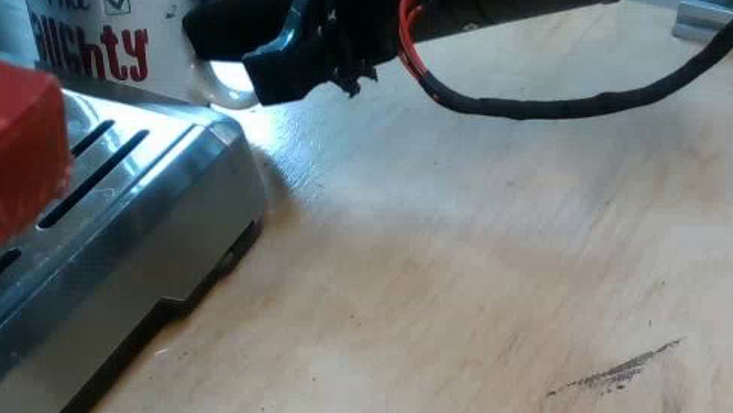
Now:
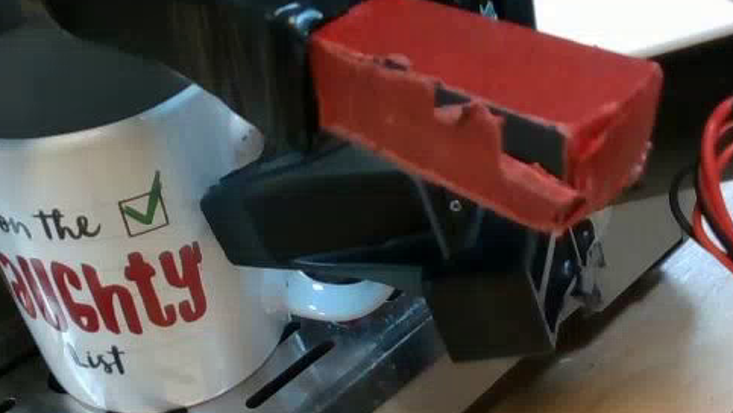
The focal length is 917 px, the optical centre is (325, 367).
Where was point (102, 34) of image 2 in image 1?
out of view
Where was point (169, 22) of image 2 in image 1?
out of view
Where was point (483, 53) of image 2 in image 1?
out of view
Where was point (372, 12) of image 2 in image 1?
out of view
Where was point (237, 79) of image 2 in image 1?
out of view
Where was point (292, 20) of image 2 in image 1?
out of view
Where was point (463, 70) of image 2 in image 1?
out of view
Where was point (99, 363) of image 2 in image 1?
out of view
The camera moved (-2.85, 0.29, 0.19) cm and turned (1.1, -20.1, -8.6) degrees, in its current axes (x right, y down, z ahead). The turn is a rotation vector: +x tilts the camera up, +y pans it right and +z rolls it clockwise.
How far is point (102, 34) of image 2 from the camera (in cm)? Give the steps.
Match in image 1: out of view, so can't triangulate
Depth ~ 17.3 cm
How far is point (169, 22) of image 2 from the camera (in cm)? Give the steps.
Match in image 1: out of view, so can't triangulate
Depth ~ 15.4 cm
